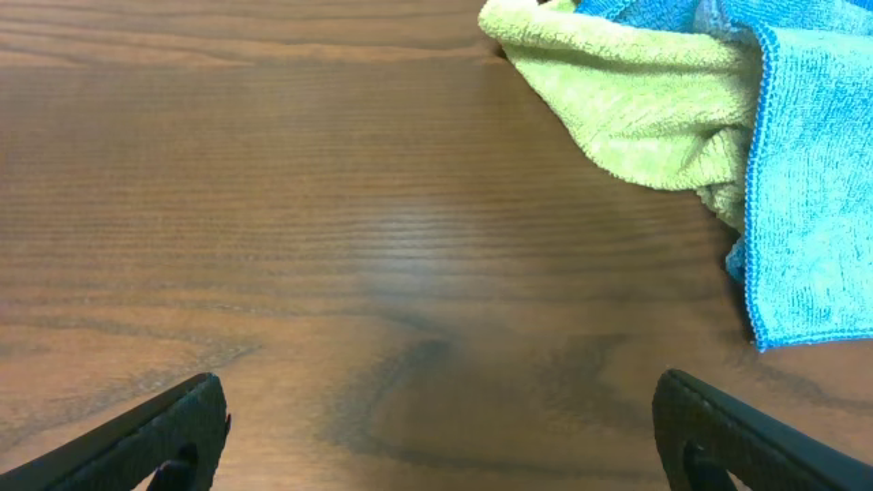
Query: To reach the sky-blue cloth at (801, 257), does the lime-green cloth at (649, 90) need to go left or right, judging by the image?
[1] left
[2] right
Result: [2] right
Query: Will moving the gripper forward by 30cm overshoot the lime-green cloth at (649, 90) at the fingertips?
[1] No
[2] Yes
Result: [2] Yes
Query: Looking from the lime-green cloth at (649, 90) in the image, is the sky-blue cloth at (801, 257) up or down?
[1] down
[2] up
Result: [1] down
